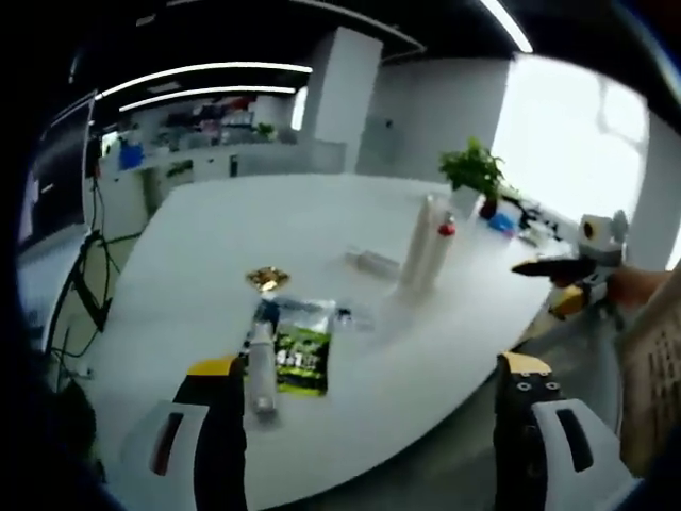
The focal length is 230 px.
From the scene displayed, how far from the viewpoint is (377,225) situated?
65.6 centimetres

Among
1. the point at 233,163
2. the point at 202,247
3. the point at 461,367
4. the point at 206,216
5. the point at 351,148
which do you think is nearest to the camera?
the point at 461,367

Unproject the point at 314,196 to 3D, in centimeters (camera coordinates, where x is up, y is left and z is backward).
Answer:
(24.4, 17.9, -80.2)

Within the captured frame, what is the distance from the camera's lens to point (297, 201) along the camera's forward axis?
72.7cm

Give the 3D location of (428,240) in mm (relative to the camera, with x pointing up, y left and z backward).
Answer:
(34, -101, -336)

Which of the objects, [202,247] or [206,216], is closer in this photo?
[202,247]

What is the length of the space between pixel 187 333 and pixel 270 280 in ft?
0.57

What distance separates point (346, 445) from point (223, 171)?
2.32m

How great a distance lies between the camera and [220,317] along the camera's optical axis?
27.6 centimetres

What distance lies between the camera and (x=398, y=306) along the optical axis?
14.68 inches

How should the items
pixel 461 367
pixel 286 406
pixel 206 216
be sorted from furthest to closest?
1. pixel 206 216
2. pixel 461 367
3. pixel 286 406

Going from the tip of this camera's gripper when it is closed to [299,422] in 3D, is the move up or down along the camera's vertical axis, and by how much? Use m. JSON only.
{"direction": "down", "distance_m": 0.115}

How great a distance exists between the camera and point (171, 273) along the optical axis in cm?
31.9

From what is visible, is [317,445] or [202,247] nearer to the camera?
[317,445]

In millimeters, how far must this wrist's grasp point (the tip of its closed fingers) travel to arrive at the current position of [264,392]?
134

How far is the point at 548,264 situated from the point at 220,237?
0.65 meters

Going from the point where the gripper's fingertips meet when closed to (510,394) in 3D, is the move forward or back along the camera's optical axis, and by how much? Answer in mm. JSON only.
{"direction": "back", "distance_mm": 63}

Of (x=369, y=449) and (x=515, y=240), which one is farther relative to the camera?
(x=515, y=240)

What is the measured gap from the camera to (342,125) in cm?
247.6

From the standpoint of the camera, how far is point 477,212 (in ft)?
3.54

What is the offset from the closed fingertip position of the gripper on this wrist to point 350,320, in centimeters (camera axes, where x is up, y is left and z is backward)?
(-3.6, 1.5, -20.1)

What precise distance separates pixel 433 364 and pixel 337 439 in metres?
0.16

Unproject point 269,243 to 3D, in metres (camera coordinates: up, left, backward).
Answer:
(0.042, 0.205, -0.470)

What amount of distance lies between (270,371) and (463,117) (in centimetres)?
291.9

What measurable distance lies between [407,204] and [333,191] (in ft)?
1.01

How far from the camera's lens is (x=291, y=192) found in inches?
31.75

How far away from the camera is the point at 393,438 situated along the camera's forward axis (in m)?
0.18
